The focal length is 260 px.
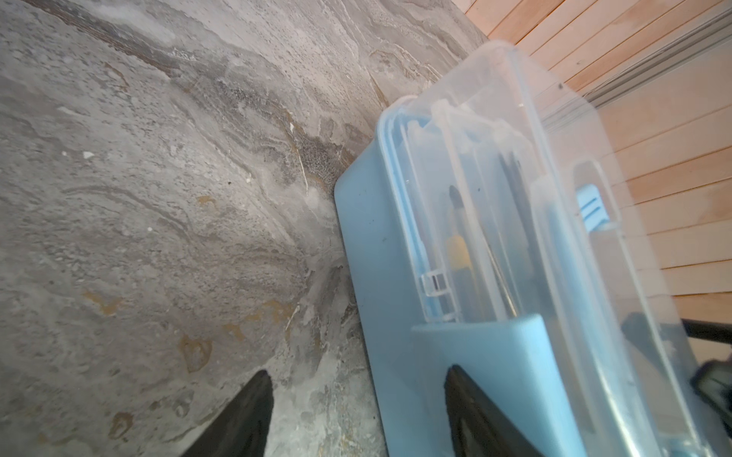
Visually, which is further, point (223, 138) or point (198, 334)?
point (223, 138)

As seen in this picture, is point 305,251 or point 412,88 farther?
point 412,88

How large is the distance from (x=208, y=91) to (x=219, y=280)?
0.369 feet

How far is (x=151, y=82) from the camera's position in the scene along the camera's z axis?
5.78 inches

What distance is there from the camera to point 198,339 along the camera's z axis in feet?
0.422

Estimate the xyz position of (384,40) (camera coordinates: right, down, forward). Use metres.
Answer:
(0.028, -0.206, 0.289)

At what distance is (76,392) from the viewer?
10.3cm

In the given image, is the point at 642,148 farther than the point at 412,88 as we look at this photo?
Yes

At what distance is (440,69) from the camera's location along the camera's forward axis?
0.345 m

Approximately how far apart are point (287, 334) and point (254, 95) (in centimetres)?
15.3

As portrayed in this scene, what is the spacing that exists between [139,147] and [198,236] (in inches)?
2.07

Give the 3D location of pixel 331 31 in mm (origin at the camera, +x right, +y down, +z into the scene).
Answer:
(-26, -180, 243)

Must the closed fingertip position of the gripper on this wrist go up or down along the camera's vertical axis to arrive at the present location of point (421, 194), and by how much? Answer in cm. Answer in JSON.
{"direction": "up", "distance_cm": 6.9}

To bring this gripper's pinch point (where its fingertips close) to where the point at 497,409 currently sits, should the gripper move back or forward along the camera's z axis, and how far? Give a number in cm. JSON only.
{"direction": "back", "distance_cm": 2.4}

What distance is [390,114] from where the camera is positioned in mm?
134

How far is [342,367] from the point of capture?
6.50 inches

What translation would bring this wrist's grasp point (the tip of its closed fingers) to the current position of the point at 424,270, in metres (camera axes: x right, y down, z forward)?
(0.031, -0.035, 0.028)

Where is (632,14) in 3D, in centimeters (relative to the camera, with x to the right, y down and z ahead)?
(52.1, -39.5, 49.0)

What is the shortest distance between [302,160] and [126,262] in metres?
0.115

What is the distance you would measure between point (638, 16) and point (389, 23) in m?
0.560

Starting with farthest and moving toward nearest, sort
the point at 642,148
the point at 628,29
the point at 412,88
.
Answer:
the point at 642,148 > the point at 628,29 > the point at 412,88

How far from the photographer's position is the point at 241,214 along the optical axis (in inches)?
6.11

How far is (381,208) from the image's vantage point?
146mm

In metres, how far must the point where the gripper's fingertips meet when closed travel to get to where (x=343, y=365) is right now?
0.078

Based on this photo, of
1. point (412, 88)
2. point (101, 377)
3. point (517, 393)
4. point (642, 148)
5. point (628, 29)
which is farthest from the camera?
point (642, 148)

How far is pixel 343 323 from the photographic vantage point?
174 mm

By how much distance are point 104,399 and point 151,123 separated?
0.127 m
